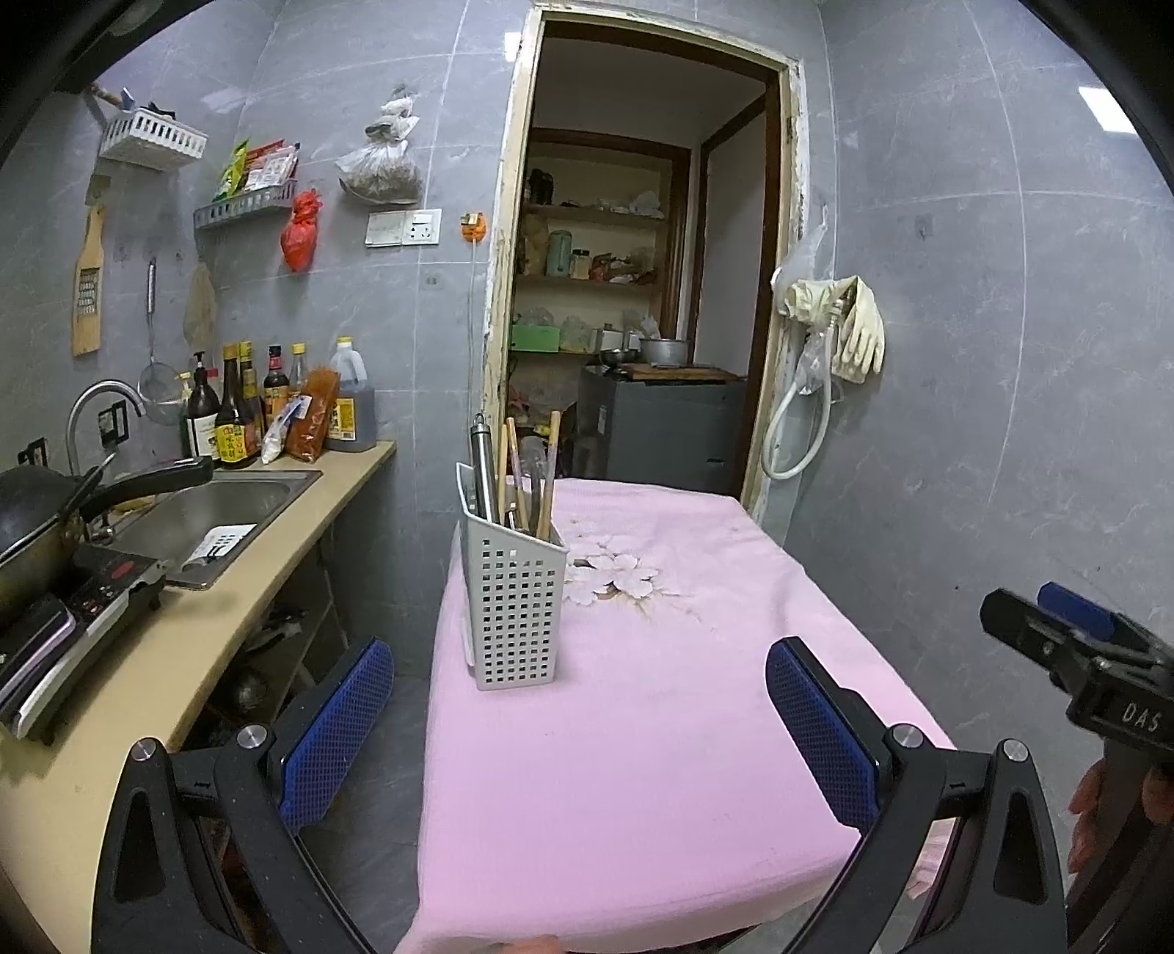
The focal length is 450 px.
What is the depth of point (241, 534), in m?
0.689
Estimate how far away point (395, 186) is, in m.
0.705
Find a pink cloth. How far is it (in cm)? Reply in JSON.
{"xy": [633, 803], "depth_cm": 26.9}
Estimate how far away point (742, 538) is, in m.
0.688
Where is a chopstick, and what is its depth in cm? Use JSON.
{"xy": [548, 492], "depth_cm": 37.6}
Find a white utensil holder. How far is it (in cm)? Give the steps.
Position in the image: (515, 574)
Edge pixels: (465, 577), (565, 572)
Apparent size = sqrt((565 - 465)^2 + (577 - 572)^2) = 100 px
Actual size: about 7.4 cm
Depth = focal length * actual size / apparent size = 450 * 7.4 / 100 = 33.3 cm
